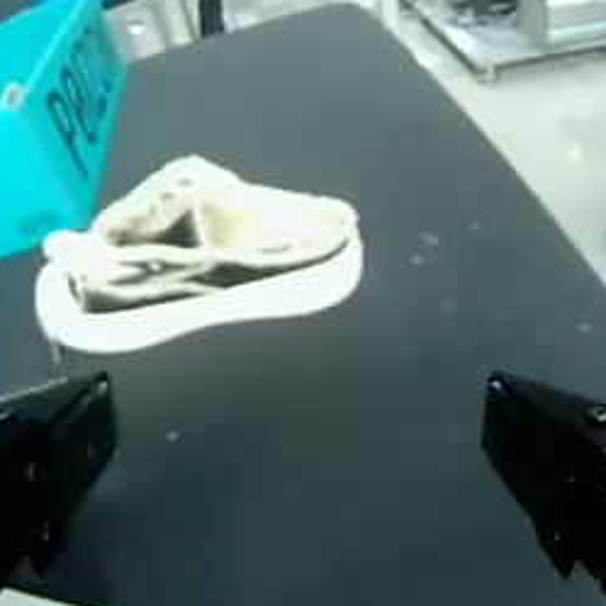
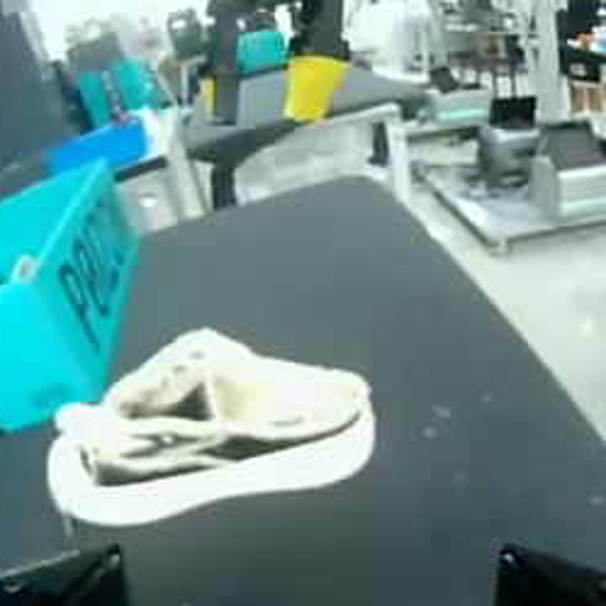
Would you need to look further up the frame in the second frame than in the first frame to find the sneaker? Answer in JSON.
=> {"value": "no"}
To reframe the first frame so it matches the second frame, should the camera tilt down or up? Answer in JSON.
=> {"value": "up"}
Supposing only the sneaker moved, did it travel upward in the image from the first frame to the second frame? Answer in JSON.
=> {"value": "no"}
